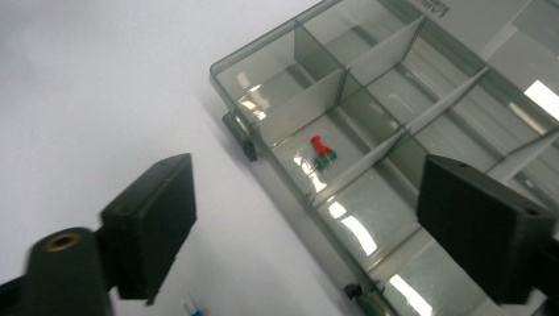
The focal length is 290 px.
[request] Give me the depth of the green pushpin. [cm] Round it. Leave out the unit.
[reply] 18
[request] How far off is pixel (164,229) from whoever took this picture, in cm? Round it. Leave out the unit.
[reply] 7
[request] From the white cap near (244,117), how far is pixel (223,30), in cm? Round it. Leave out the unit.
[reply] not in view
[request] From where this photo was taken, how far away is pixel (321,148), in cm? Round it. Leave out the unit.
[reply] 18
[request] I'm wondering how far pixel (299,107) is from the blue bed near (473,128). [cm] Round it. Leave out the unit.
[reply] no blue bed in this image
